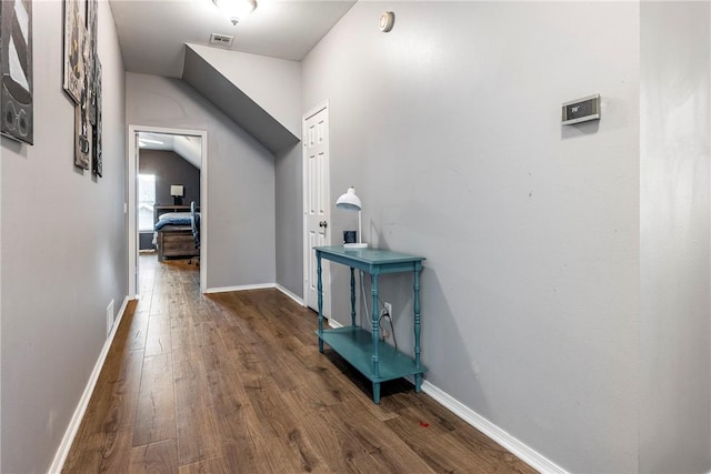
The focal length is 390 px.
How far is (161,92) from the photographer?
4.54 meters

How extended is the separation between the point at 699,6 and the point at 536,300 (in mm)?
1160

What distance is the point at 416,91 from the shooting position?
2.23 m

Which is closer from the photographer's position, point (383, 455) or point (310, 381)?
point (383, 455)

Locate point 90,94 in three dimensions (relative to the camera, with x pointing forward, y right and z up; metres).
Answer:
(2.25, -1.52, 0.82)

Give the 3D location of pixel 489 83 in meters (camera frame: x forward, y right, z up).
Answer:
(1.72, 0.59, 0.67)

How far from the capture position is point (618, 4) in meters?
1.22

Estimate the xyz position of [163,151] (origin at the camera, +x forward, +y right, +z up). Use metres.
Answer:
(10.05, -4.93, 2.20)

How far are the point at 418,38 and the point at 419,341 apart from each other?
1.69m

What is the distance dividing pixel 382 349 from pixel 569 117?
1670 mm

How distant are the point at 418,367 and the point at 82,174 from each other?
2107 mm

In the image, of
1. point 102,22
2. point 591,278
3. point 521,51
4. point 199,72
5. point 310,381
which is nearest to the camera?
point 591,278

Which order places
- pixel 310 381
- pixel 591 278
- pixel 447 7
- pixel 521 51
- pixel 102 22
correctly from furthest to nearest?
pixel 102 22 → pixel 310 381 → pixel 447 7 → pixel 521 51 → pixel 591 278

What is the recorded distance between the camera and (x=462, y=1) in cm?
187

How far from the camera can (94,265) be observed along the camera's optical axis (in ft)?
7.87

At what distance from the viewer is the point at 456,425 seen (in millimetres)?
1835

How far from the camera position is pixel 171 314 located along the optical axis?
3.82 metres

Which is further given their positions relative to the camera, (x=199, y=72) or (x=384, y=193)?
(x=199, y=72)

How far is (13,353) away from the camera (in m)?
1.12

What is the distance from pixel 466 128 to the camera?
6.10ft

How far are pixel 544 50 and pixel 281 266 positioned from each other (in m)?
3.98

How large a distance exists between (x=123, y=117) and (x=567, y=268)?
457 centimetres

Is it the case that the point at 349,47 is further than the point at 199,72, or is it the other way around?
the point at 199,72
